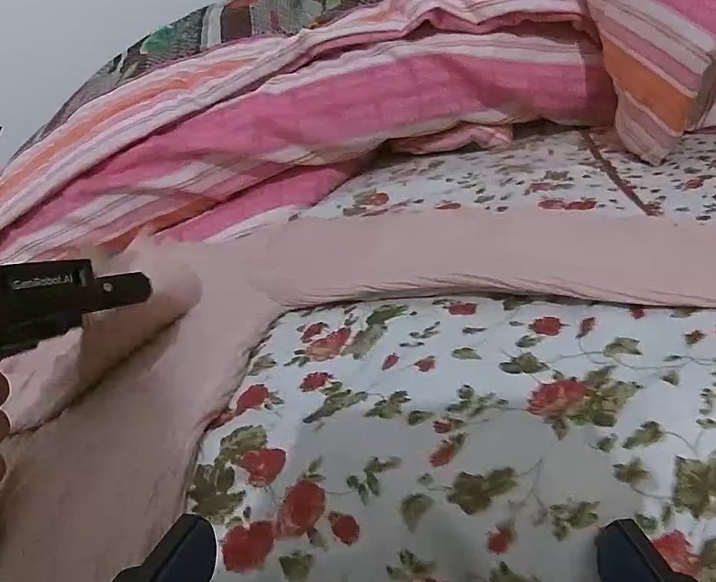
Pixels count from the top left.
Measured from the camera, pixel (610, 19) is 31.7 centimetres away.
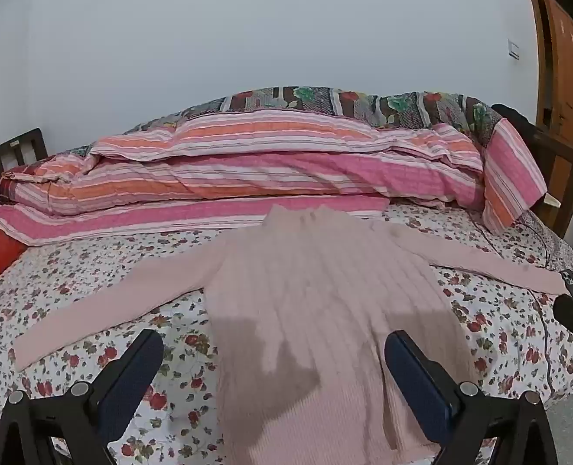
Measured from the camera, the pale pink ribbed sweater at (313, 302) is 35.9 centimetres away.
